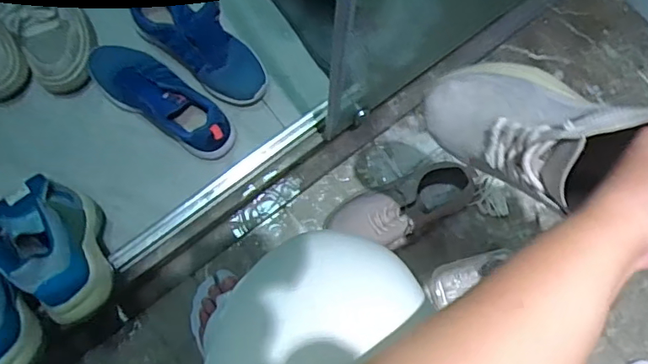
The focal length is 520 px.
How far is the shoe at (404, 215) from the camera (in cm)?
82.7
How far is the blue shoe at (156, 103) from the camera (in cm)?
83.9
